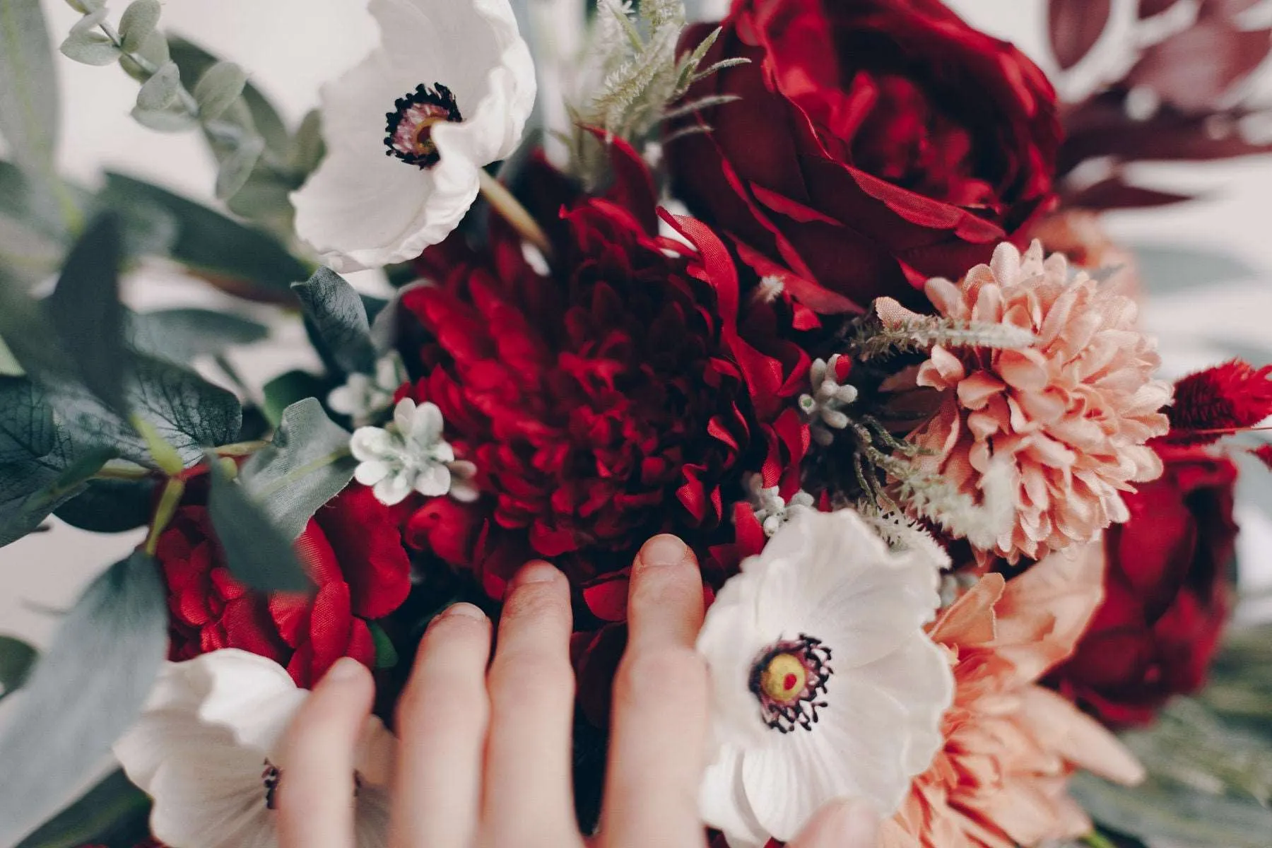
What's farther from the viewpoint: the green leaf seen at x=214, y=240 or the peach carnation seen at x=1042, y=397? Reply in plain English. Of the green leaf seen at x=214, y=240 and the peach carnation seen at x=1042, y=397, the camera is farther from the green leaf.
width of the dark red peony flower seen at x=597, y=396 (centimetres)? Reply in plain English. Edge to edge, the dark red peony flower seen at x=597, y=396 spans 9.7 cm.
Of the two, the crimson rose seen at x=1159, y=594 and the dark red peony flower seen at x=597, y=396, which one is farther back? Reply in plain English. Comparing the dark red peony flower seen at x=597, y=396 and the crimson rose seen at x=1159, y=594, the more distant object is the crimson rose.
